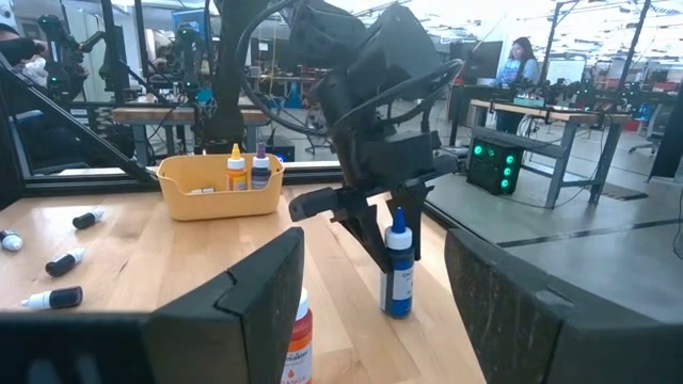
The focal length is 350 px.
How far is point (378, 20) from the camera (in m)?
0.318
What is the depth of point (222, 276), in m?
0.073
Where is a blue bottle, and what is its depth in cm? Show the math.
Position in the image: (397, 281)
Opposite edges: (395, 317), (401, 209)
Apparent span = √((401 − 395)² + (317 − 209)²) = 108 px
Real span ≈ 11.5 cm
Depth = focal length × real span ÷ apparent span = 350 × 11.5 ÷ 108 = 37.3 cm
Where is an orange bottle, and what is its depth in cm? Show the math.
Position in the image: (236, 161)
Opposite edges: (236, 145), (236, 190)
Apparent span = 190 − 145 = 45 px
Real span ≈ 8.1 cm
Depth = focal length × real span ÷ apparent span = 350 × 8.1 ÷ 45 = 63.0 cm
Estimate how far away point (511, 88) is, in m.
3.428
